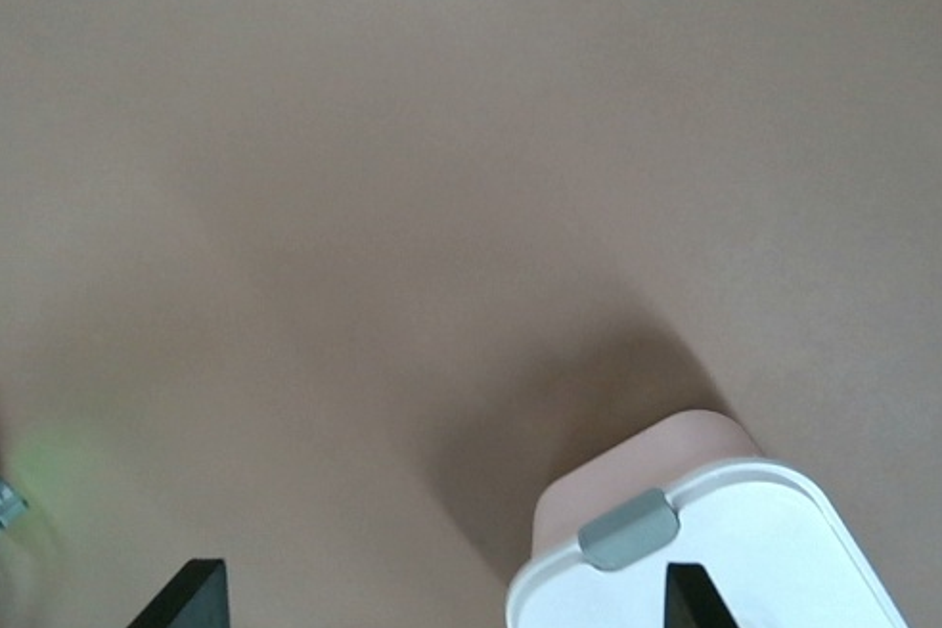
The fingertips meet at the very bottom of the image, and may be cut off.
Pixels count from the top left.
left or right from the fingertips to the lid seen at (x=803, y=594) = right
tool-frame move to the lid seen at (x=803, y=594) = right 22.2 cm, down 15.4 cm, forward 32.7 cm
